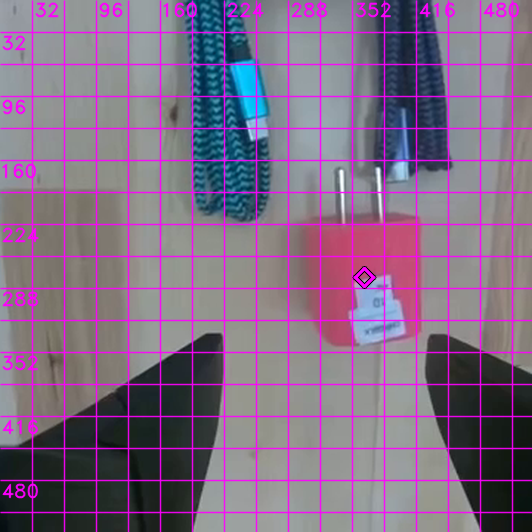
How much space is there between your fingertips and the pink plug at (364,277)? 4.2cm
